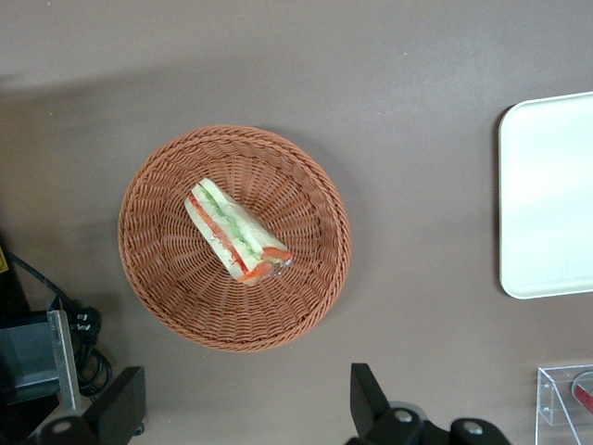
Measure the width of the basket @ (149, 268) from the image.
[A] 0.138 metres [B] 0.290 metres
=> B
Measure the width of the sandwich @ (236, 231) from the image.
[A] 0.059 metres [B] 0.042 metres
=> A
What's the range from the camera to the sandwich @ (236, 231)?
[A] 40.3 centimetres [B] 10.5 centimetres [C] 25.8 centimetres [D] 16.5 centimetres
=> A
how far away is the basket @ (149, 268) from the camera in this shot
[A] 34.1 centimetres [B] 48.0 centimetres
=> B
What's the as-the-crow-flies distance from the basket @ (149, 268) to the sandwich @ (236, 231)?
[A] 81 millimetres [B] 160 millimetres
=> B
